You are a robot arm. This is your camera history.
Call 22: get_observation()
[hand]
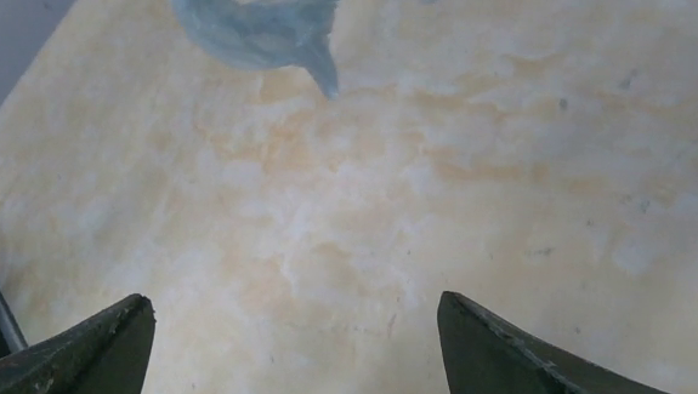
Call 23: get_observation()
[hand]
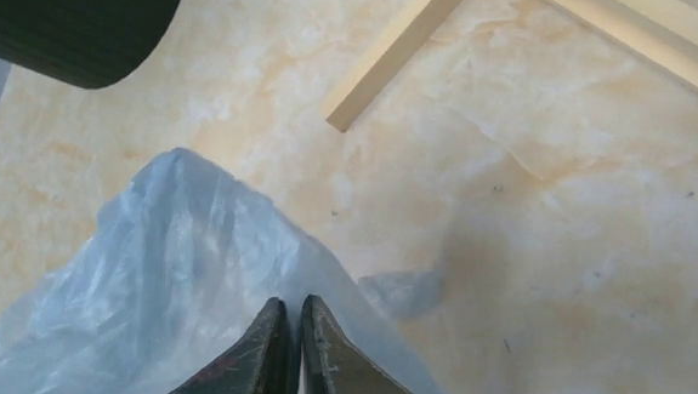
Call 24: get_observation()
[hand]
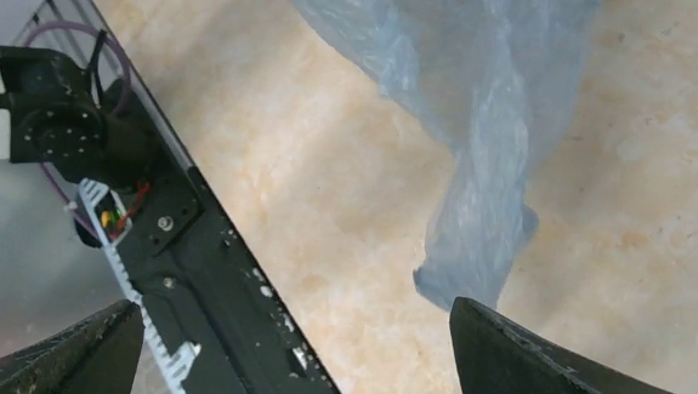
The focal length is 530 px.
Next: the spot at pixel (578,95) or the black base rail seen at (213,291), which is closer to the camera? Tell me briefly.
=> The spot at pixel (578,95) is the nearer one.
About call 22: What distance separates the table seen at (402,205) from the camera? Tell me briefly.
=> Approximately 254mm.
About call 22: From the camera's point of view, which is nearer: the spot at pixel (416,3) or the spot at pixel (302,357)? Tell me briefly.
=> The spot at pixel (302,357) is in front.
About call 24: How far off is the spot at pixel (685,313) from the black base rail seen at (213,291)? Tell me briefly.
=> I'd say 330mm.
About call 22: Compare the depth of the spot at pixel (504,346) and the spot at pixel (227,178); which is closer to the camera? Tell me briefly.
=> Looks like the spot at pixel (504,346).
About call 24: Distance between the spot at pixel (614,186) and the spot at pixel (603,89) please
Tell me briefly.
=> Around 63mm, point to point.
